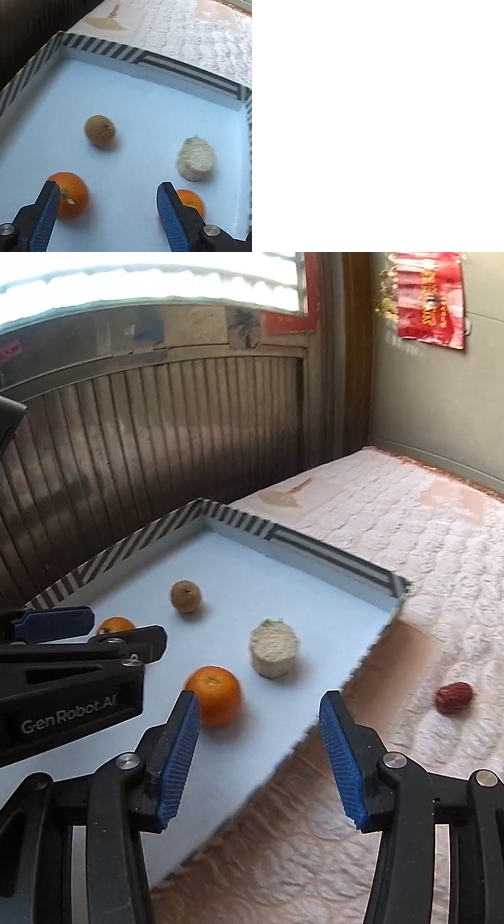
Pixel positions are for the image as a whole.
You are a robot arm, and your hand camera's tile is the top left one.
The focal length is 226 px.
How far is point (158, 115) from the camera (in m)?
0.215
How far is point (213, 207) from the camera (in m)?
0.165
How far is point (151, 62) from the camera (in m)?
0.224
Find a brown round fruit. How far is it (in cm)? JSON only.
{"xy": [99, 131], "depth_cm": 17.5}
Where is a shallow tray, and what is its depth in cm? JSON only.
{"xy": [183, 71], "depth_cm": 21.9}
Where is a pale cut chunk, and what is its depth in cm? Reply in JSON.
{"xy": [196, 158], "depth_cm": 16.8}
